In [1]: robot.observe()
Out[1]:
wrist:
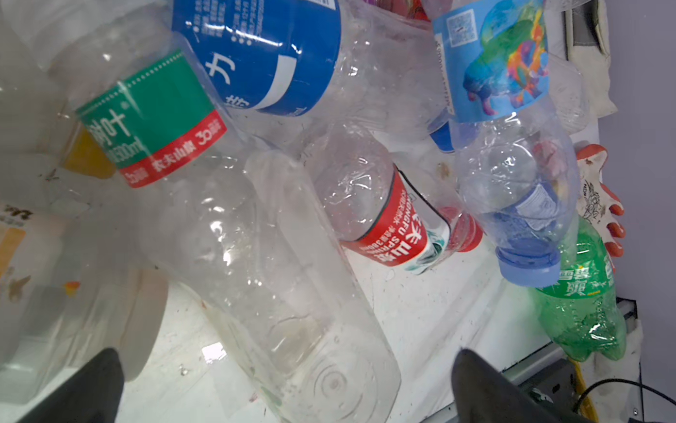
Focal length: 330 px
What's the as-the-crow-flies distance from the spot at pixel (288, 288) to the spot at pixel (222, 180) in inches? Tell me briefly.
~1.8 inches

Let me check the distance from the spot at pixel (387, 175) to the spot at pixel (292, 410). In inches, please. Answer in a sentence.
I'd say 4.0 inches.

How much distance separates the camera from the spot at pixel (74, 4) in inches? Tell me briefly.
2.8 inches or so.

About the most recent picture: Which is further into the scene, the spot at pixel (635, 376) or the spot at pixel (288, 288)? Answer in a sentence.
The spot at pixel (635, 376) is farther.

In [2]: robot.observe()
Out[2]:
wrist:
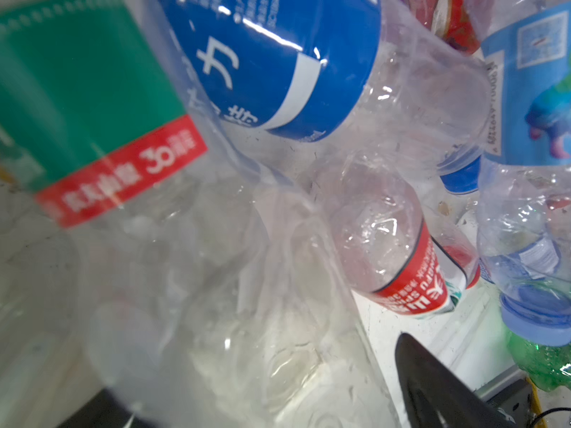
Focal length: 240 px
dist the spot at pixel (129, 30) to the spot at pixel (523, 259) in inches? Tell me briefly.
Just about 7.3 inches.

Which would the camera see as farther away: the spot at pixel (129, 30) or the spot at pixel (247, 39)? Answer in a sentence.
My answer is the spot at pixel (247, 39).

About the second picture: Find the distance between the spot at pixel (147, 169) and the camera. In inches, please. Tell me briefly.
Maybe 1.7 inches.

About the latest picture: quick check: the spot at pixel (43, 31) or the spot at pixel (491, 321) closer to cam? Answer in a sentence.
It looks like the spot at pixel (43, 31) is nearer.

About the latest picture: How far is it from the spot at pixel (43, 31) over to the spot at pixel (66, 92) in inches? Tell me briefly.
Best guess: 0.3 inches.

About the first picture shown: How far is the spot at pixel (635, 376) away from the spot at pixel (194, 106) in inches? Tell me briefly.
25.6 inches

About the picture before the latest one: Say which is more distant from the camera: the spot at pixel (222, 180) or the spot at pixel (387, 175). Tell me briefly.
The spot at pixel (387, 175), I'd say.

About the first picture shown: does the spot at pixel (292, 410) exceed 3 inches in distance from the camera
yes

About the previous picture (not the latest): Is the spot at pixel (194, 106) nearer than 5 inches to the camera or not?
yes

